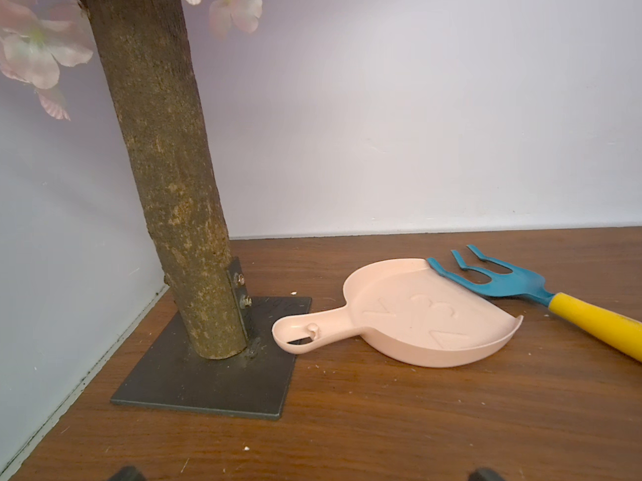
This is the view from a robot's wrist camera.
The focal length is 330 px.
The range from the camera to the bench located at (441,450) is 20.1 cm.
The dark base plate located at (207,379) appears at a camera distance of 26.5 cm.
For the spot at (415,136) versus the spot at (6,44), closer to the camera is the spot at (6,44).
From where the picture was taken, the spot at (5,24) is about 18.7 cm away.
Of the spot at (431,342) and the spot at (403,144), the one in front from the camera's view is the spot at (431,342).
The extra depth of the spot at (248,193) over the spot at (305,378) is 27.0 cm.
